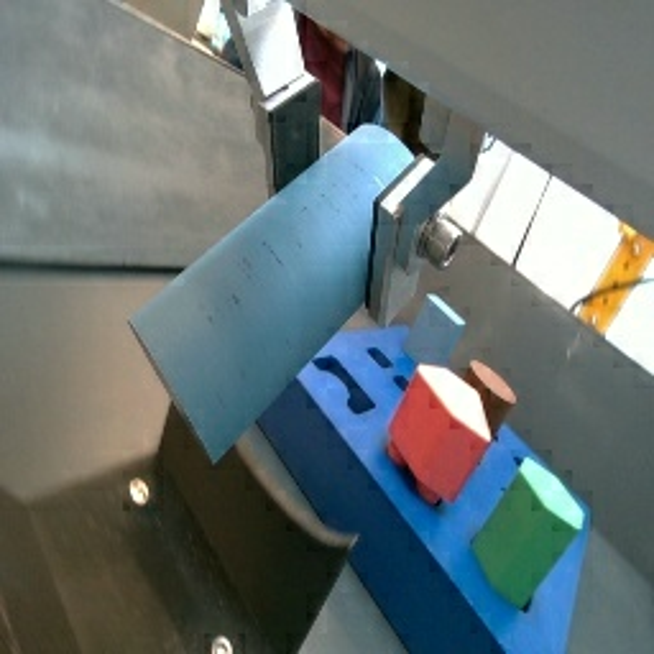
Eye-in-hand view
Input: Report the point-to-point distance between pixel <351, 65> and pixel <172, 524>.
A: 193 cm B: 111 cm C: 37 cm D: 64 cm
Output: B
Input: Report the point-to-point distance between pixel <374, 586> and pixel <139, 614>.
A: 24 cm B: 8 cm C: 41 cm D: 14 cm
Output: D
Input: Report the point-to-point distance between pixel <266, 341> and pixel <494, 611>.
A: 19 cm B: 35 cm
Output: A
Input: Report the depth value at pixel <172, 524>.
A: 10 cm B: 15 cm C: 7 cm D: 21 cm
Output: D
